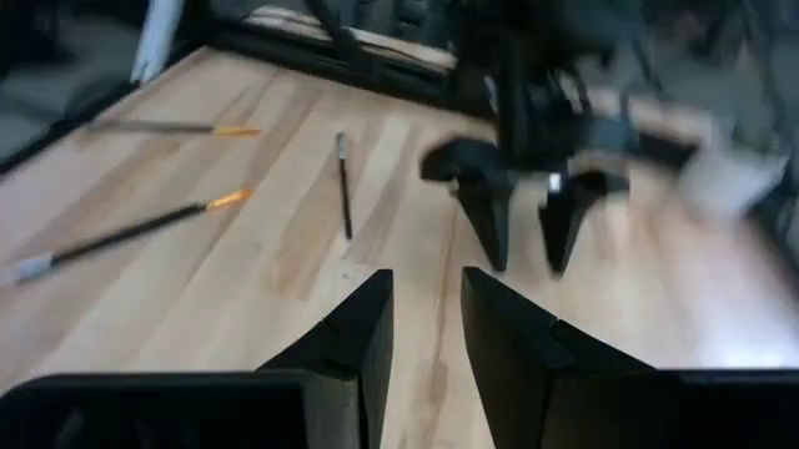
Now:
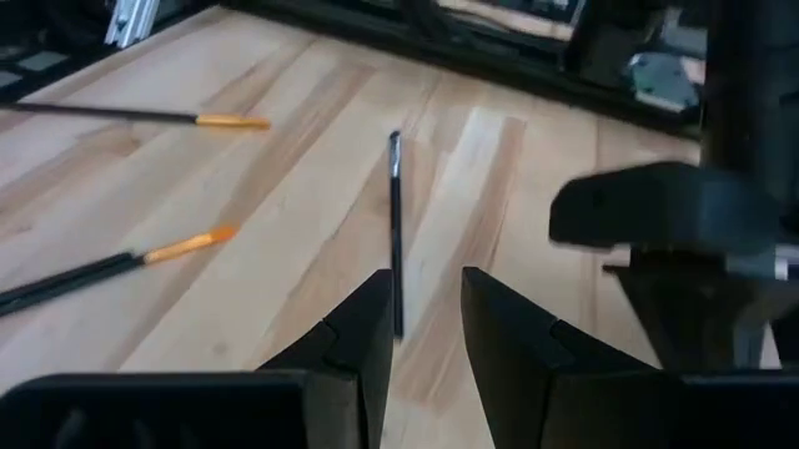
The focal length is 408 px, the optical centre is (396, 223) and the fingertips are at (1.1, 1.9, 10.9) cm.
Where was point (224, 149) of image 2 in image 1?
[233, 147]
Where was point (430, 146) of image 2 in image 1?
[362, 142]
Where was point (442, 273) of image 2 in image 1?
[373, 209]
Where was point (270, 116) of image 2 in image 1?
[260, 125]
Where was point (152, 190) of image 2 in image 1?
[197, 172]
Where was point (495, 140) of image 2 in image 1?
[403, 136]
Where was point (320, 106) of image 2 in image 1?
[290, 118]
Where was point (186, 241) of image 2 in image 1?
[228, 195]
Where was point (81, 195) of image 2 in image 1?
[154, 177]
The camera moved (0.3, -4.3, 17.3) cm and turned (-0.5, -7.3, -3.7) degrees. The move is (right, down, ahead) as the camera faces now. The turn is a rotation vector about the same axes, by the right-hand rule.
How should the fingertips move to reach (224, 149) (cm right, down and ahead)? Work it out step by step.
Match in image 1: (233, 147)
Lens distortion: small
Without the rotation = (233, 147) rotated by (0.5, 7.3, 3.7) degrees = (295, 138)
Parallax in x = 295 - 224 = 71 px
Pixels from centre = 295 - 396 = -101 px
Depth = (focal length * move right - pixels from centre * move ahead) / parallax = (408 * 0.3 - (-101) * 17.3) / 71 = (122.4 - (-1747.3)) / 71 = 1869.7 / 71 = 26.3 cm
Right of the camera: about -11.2 cm
Down from the camera: about -4.9 cm
From the fingertips = (right, down, depth) - fingertips = (-11.2, -4.9, 26.3) - (1.1, 1.9, 10.9) = (-12.3, -6.8, 15.4) cm
Between the fingers? no
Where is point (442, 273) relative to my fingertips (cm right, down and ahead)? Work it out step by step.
Match in image 1: (373, 209)
Lens distortion: small
Without the rotation = (373, 209) rotated by (0.5, 7.3, 3.7) degrees = (426, 206)
Parallax in y = 206 - 273 = -67 px
Pixels from centre = 206 - 223 = -17 px
Depth = (focal length * move down - pixels from centre * move ahead) / parallax = (408 * (-4.3) - (-17) * 17.3) / (-67) = (-1754.4 - (-294.1)) / (-67) = -1460.3 / (-67) = 21.8 cm
Right of the camera = (x - centre x) * depth / focal length = (442 - 396) * 21.8 / 408 = 2.5 cm
Down from the camera = (y - centre y) * depth / focal length = (273 - 223) * 21.8 / 408 = 2.7 cm
From the fingertips = (right, down, depth) - fingertips = (2.5, 2.7, 21.8) - (1.1, 1.9, 10.9) = (1.4, 0.8, 10.9) cm
Between the fingers? no
